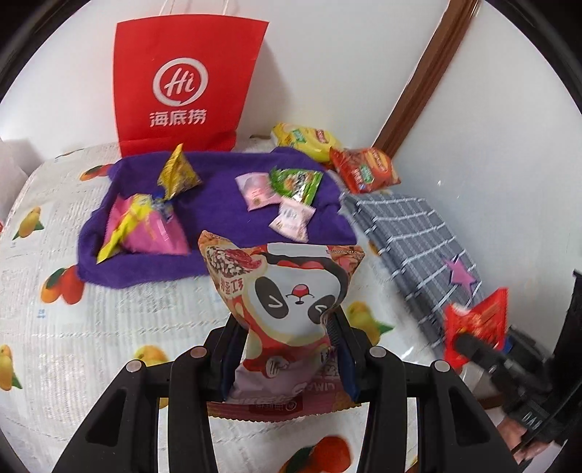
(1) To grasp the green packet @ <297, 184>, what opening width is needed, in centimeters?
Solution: ~4.8 cm.
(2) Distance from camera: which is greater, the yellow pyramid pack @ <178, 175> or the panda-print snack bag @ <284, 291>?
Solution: The yellow pyramid pack.
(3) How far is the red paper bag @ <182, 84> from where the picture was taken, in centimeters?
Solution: ~23.8 cm.
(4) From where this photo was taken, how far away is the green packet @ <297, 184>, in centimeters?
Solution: ~33.0 cm.
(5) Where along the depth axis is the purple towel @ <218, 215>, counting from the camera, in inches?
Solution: ~11.6 in.
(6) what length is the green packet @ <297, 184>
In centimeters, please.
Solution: ~7.9 cm.
